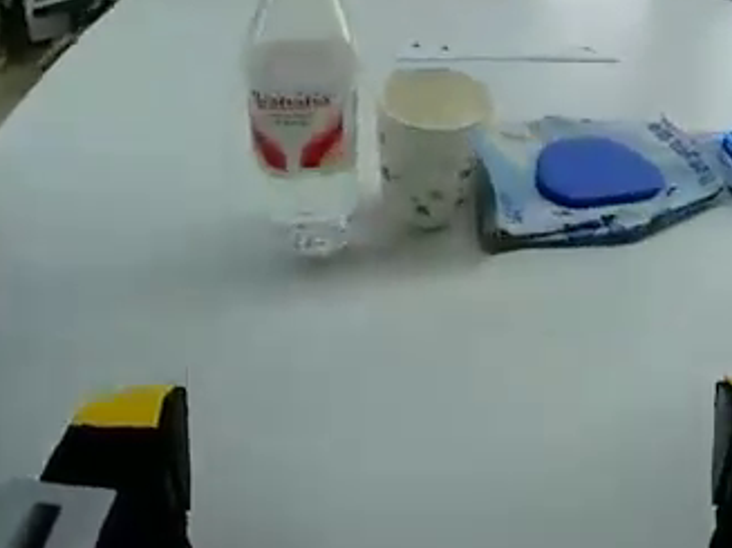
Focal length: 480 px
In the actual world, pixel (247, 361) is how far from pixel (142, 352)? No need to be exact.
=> 6 centimetres
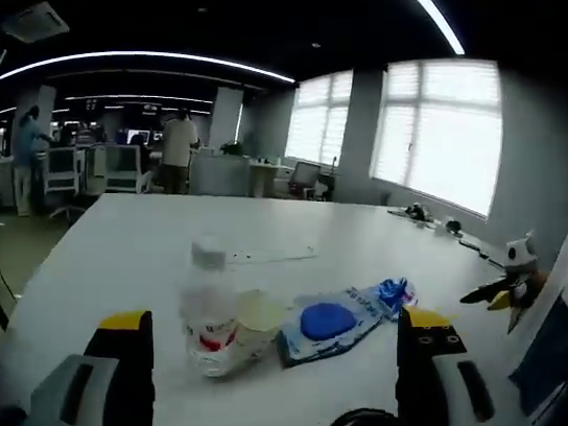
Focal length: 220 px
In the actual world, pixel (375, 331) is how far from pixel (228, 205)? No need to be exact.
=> 75 centimetres
